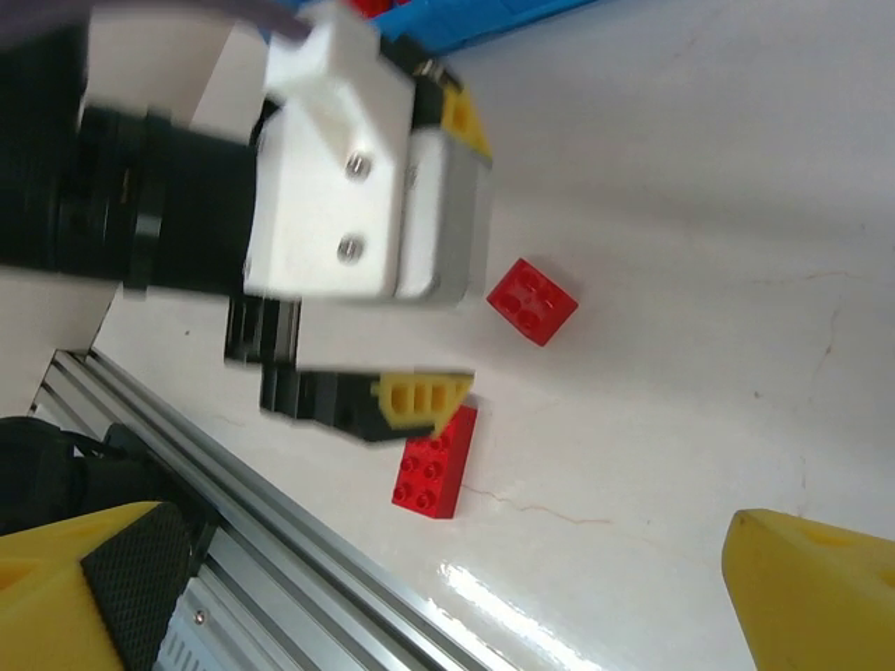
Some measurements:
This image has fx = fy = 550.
distance camera to the red lego seen at (434, 462) - 30.8 cm
